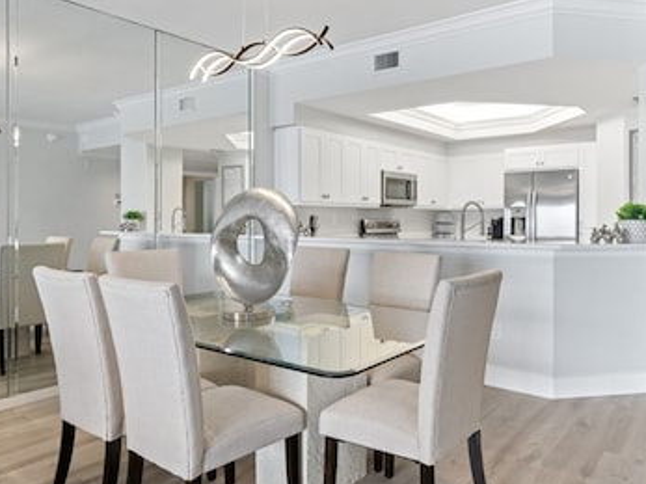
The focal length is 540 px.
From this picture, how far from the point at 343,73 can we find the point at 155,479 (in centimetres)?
325

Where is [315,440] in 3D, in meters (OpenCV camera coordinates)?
(-0.01, 0.81, 2.27)

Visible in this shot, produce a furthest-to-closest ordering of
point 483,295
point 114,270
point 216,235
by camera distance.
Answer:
point 114,270
point 216,235
point 483,295

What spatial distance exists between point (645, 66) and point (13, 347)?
178 inches

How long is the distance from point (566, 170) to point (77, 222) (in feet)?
16.0

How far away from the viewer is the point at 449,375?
6.03 ft

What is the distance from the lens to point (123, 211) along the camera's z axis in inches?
170

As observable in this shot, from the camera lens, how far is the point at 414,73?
3987mm

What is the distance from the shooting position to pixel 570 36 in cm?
325

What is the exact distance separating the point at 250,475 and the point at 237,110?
11.0 feet

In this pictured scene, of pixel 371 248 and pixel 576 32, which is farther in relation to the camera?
pixel 371 248

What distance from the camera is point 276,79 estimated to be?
509cm

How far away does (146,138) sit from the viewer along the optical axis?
4416 mm

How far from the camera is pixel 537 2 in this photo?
10.8 feet

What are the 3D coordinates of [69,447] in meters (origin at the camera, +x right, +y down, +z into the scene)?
(-1.02, 0.84, 2.42)

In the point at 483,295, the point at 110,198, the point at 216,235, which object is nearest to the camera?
the point at 483,295

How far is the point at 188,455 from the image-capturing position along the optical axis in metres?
1.81

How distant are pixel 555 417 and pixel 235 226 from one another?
2.11 m

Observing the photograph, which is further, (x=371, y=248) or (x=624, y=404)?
(x=371, y=248)

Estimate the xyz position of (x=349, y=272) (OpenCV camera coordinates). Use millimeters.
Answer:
(239, 244, 4459)

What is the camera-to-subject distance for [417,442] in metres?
1.85

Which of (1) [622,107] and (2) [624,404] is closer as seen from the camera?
(2) [624,404]

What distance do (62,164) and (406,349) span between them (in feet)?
9.89
